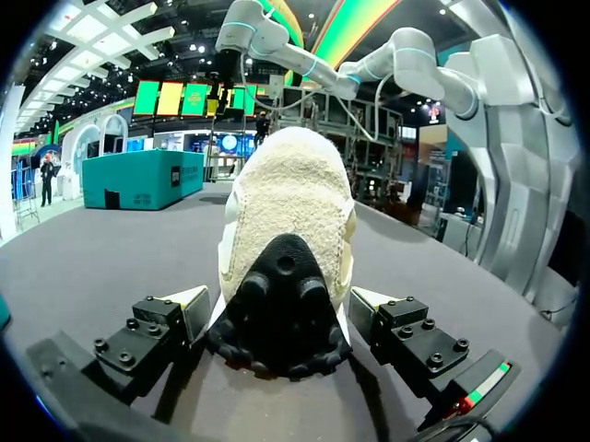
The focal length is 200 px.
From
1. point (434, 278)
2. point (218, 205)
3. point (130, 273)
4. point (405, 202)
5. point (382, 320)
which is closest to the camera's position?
point (382, 320)

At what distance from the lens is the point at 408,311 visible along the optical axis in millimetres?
62

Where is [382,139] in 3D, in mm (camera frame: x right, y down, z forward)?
(1297, -1133, 2336)

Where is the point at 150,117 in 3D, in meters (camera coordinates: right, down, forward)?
(-4.341, -3.244, 4.335)

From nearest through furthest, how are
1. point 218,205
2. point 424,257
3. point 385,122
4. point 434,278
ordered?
point 434,278 → point 424,257 → point 218,205 → point 385,122

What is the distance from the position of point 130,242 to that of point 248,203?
0.251m

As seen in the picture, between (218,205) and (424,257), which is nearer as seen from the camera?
(424,257)

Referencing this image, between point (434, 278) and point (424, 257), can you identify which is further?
point (424, 257)

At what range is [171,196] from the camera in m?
0.433

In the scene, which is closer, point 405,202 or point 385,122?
point 385,122

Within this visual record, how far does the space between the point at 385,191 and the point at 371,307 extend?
3061 millimetres

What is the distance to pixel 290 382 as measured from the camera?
0.079 m

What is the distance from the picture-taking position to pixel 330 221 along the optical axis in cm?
7.2

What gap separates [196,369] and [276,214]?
0.099 metres

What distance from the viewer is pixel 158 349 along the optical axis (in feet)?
0.142

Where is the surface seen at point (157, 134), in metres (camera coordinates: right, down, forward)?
(-4.189, -2.726, 4.722)

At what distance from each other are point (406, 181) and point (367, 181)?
44.35 inches

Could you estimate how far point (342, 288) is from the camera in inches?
3.14

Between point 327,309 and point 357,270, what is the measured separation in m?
0.155

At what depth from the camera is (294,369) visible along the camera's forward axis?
0.251 feet

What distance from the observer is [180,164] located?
18.45 inches

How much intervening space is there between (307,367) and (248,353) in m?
0.031

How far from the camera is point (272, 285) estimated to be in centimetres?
6.4
